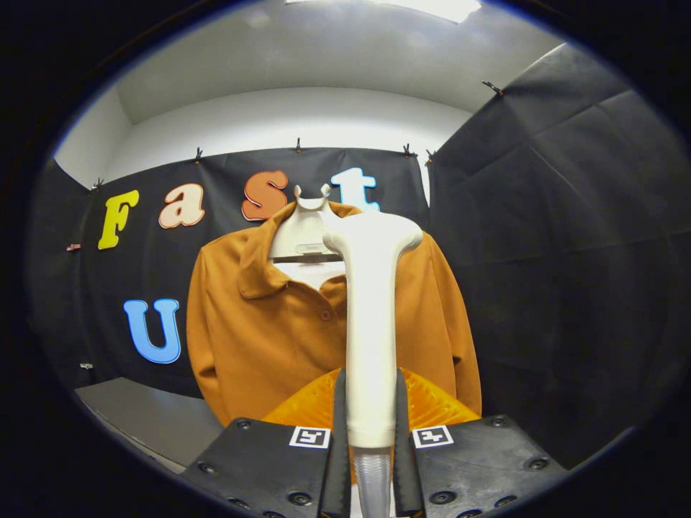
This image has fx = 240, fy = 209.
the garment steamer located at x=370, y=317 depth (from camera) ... 12.6 cm
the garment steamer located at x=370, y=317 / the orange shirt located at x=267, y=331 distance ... 21.0 cm
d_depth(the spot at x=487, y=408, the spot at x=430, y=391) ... 45.2 cm
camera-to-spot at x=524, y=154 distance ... 47.1 cm
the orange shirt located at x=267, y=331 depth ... 28.5 cm
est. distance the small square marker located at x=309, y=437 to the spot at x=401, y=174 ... 123.0 cm
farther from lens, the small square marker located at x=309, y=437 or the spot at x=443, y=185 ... The spot at x=443, y=185
